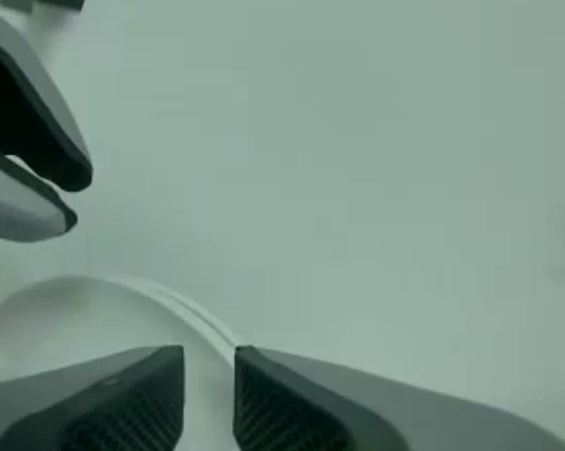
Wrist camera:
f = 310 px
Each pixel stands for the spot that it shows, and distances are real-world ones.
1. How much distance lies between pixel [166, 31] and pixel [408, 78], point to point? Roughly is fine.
roughly 36 centimetres
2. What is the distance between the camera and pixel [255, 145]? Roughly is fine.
roughly 43 centimetres
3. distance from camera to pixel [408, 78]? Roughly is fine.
roughly 37 centimetres
